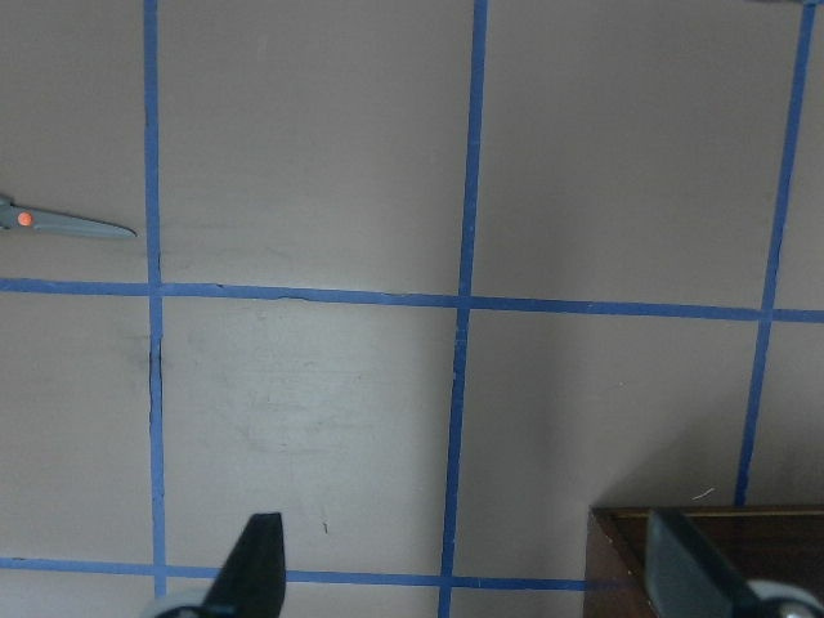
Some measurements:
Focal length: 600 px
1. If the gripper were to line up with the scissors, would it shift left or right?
Left.
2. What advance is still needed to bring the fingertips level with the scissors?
12.0 in.
